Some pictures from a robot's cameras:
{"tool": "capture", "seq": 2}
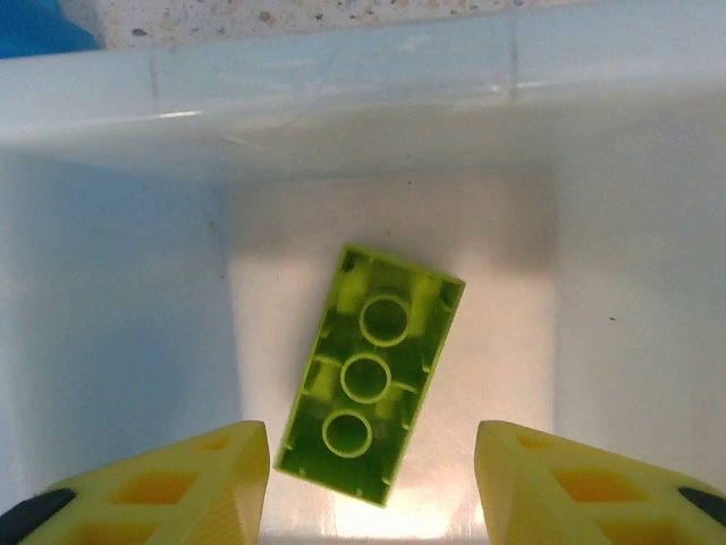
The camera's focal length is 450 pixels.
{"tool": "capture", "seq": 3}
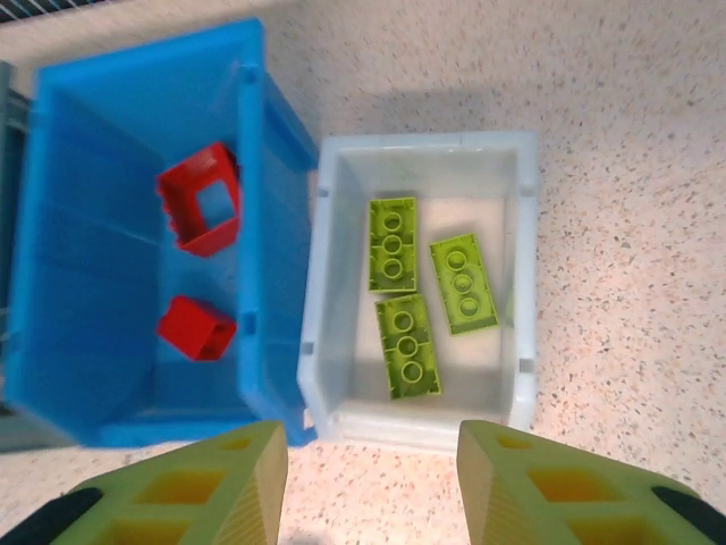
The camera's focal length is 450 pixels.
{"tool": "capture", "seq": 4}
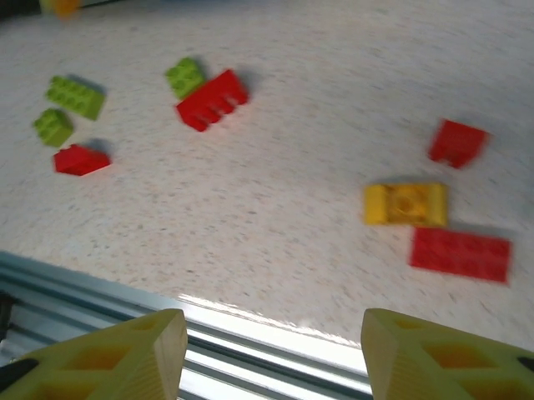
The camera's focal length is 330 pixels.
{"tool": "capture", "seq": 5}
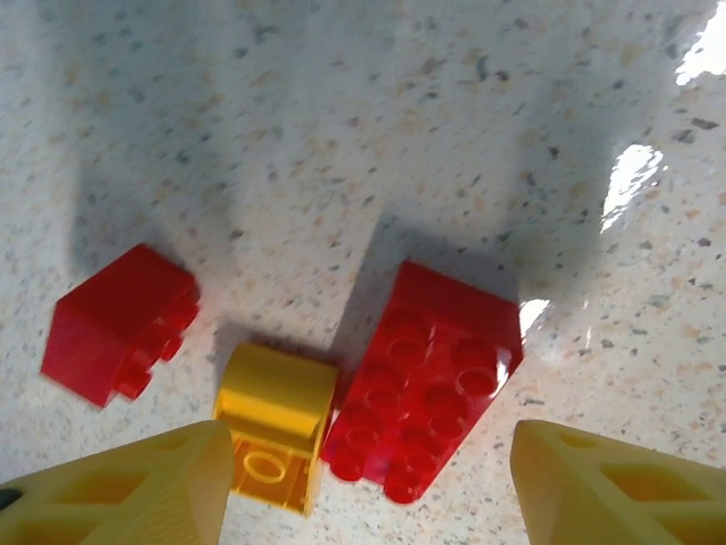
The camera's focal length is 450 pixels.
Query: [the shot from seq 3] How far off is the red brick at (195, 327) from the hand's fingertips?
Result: Looks like 243 millimetres.
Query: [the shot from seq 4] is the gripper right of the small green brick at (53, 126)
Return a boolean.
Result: true
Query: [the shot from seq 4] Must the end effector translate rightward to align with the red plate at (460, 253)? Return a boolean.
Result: true
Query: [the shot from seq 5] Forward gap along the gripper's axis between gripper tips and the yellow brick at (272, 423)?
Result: I'd say 25 millimetres.
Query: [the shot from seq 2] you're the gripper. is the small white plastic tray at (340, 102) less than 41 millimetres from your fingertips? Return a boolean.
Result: false
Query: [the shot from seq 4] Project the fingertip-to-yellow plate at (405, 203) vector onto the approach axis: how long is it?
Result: Approximately 152 millimetres.
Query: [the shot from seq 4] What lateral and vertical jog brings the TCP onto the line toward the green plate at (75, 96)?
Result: Shift 215 millimetres to the left and 21 millimetres up.
